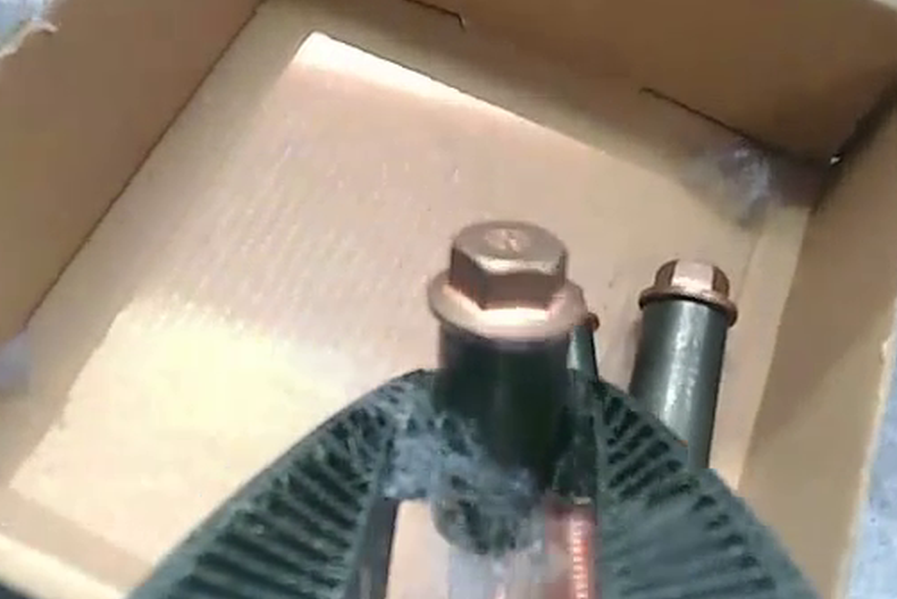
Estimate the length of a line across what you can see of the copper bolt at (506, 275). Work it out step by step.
True size: about 1.5 cm
Opposite edges: (506, 222), (506, 340)
Apparent size = 340 - 222 = 118 px
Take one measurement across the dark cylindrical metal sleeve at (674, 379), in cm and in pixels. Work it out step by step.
True size: about 1.7 cm
Opposite edges: (633, 373), (718, 386)
Apparent size = sqrt((718 - 633)^2 + (386 - 373)^2) = 86 px
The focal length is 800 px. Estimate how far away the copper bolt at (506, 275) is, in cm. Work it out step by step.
Distance from the camera = focal length * true size / apparent size = 800 * 1.5 / 118 = 10.2 cm
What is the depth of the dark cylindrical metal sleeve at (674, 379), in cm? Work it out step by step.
Distance from the camera = focal length * true size / apparent size = 800 * 1.7 / 86 = 15.8 cm
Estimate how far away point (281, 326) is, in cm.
17.2
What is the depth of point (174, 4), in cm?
17.5
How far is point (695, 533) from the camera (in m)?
0.09
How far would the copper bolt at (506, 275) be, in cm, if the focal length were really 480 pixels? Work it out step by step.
Distance from the camera = focal length * true size / apparent size = 480 * 1.5 / 118 = 6.1 cm
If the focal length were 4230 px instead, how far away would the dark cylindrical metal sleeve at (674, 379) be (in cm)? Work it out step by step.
Distance from the camera = focal length * true size / apparent size = 4230 * 1.7 / 86 = 83.6 cm
